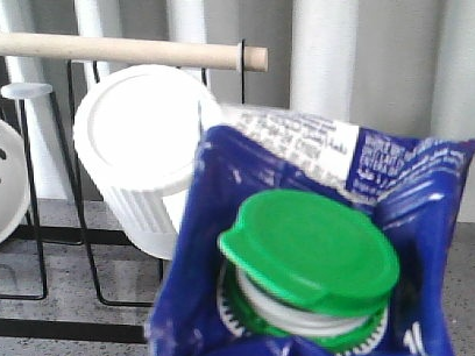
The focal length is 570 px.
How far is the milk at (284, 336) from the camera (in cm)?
8.1
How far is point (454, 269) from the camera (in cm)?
47.5
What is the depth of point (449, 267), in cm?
47.8
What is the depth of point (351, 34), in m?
0.458
